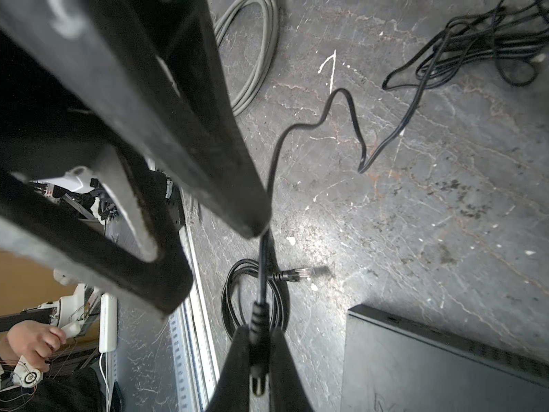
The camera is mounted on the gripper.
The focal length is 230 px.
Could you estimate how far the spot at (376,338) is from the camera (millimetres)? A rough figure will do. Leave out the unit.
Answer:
170
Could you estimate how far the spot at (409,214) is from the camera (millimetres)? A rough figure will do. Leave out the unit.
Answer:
188
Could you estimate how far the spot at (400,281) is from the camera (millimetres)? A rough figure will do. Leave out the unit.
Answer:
187
